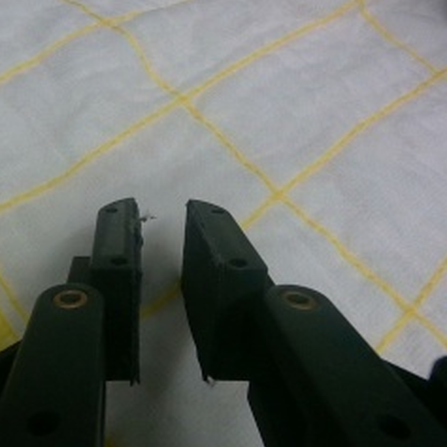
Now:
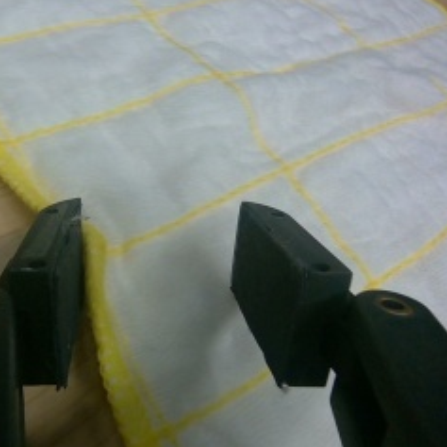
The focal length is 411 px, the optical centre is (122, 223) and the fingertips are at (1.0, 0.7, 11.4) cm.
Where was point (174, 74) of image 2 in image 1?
[62, 30]
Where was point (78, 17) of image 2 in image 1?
out of view
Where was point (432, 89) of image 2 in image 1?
out of view
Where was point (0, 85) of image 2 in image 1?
out of view
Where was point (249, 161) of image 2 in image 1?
[143, 99]
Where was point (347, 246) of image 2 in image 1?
[249, 162]
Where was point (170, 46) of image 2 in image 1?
[59, 3]
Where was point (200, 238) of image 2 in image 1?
[90, 184]
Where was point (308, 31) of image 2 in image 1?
out of view
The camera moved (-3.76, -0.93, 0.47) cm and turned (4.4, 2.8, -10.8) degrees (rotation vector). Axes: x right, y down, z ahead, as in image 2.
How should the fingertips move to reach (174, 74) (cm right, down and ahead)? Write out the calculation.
Same point in image 1: (62, 30)
Lens distortion: small
Without the rotation = (62, 30) rotated by (-4.4, -2.8, 10.8) degrees = (77, 57)
Disparity in x = 77 - 174 = -97 px
Pixels from centre = 77 - 122 = -45 px
Depth = (focal length * move right - pixels from centre * move ahead) / disparity = (411 * (-3.76) - (-45) * 0.47) / (-97) = (-1545.36 - (-21.15)) / (-97) = -1524.21 / (-97) = 15.7 cm
Right of the camera = (x - centre x) * depth / focal length = (174 - 122) * 15.7 / 411 = 2.0 cm
Down from the camera = (y - centre y) * depth / focal length = (74 - 223) * 15.7 / 411 = -5.7 cm
Offset = (right, down, depth) - fingertips = (2.0, -5.7, 15.7) - (1.0, 0.7, 11.4) = (1.0, -6.4, 4.3) cm
Is that point where the fingertips would close? no
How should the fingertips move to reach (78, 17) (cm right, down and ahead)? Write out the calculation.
Same point in image 1: out of view, so can't triangulate
Estimated depth: about 16.7 cm
Right of the camera = (x - centre x) * depth / focal length = (78 - 122) * 16.7 / 411 = -1.8 cm
Down from the camera = (y - centre y) * depth / focal length = (17 - 223) * 16.7 / 411 = -8.4 cm
Offset = (right, down, depth) - fingertips = (-1.8, -8.4, 16.7) - (1.0, 0.7, 11.4) = (-2.8, -9.1, 5.3) cm
Is that point where the fingertips would close? no
